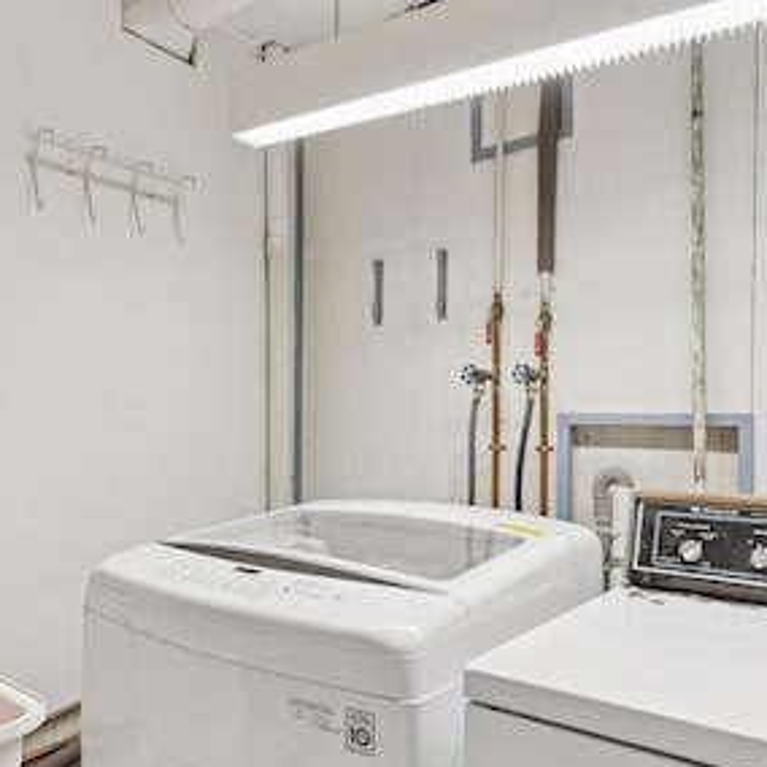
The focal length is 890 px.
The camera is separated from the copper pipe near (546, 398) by 2.02 m.
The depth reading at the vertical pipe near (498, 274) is 2.11 m.
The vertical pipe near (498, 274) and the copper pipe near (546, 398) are 0.32 m apart.
